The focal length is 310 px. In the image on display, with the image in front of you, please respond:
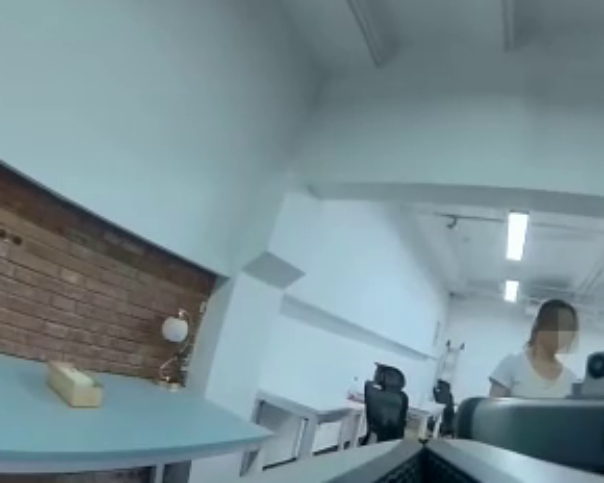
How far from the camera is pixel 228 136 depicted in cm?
184.6

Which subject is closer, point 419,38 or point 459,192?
point 459,192

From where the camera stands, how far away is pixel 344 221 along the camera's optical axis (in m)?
2.907

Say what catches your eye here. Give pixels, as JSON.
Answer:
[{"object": "tissue holder", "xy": [78, 384]}]

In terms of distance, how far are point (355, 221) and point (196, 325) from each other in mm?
1729

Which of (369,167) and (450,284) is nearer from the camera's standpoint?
(369,167)

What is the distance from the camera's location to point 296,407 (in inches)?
76.37

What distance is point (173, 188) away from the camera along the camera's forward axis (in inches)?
64.18

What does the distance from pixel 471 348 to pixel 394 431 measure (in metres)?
3.999

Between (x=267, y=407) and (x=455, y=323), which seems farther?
(x=455, y=323)

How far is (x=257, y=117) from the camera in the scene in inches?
78.23

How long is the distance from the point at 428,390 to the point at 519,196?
4756 mm

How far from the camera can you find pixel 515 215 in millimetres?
2459

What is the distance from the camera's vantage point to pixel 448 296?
215.31 inches

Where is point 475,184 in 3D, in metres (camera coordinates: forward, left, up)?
(1.372, -0.817, 0.309)

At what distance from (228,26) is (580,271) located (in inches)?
199.10

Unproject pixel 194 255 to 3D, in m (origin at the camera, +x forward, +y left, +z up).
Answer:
(1.740, 0.562, -0.062)

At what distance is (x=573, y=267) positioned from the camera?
11.128ft
